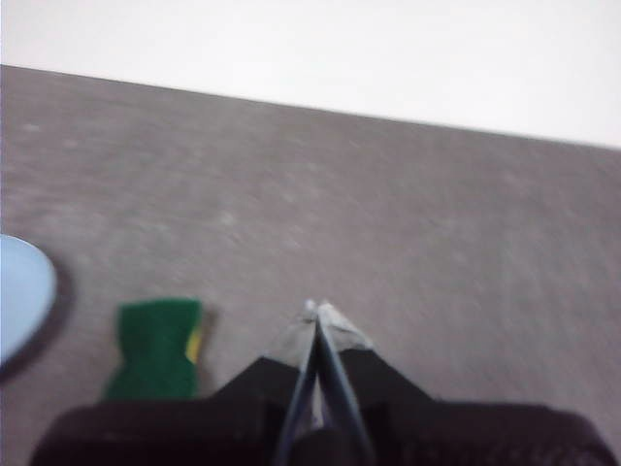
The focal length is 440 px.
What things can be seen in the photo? A pale blue round object, a green and yellow object, a grey surface and the gripper.
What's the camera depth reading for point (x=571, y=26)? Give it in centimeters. 64.7
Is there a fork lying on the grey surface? No, there's no fork.
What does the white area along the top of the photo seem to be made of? It's too plain and bright to tell what it's made of.
